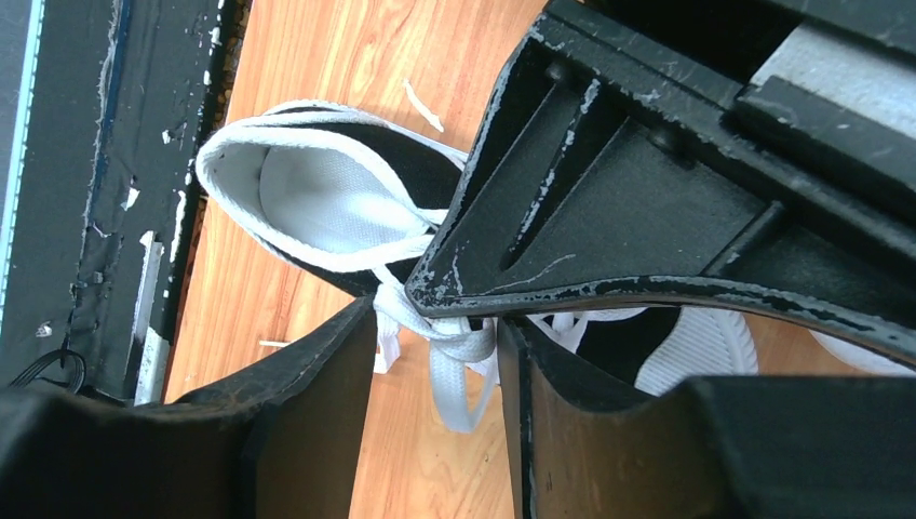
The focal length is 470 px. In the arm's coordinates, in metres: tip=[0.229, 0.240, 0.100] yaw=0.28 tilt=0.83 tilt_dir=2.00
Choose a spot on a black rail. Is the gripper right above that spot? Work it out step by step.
Black rail: at (96, 216)
Spot straight below the gripper: (472, 281)
Gap right in the picture ≈ -0.234 m
Gap up in the picture ≈ 0.037 m
Picture right, in the arm's axes = (cos(yaw), sin(yaw)) = (cos(0.28), sin(0.28)) = (0.961, 0.276)
Picture up, in the arm's axes = (-sin(yaw), cos(yaw)) = (-0.276, 0.961)
Move = gap right × picture right + gap up × picture up = -0.234 × (0.961, 0.276) + 0.037 × (-0.276, 0.961) = (-0.235, -0.029) m
New position = tip + move = (0.229, 0.240) + (-0.235, -0.029) = (-0.006, 0.211) m
Distance to move = √((-0.235)² + (-0.029)²) = 0.237 m
Lined up (within 0.02 m)? 0.237 ≥ 0.02, so no
